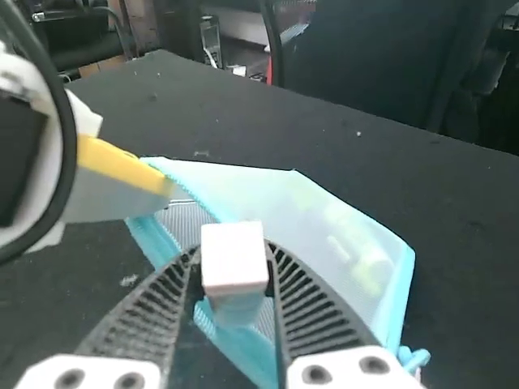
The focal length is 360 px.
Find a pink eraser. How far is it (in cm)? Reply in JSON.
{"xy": [235, 258], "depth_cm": 11.6}
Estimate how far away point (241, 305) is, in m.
0.13
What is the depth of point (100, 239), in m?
0.32
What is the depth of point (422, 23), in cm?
63.1
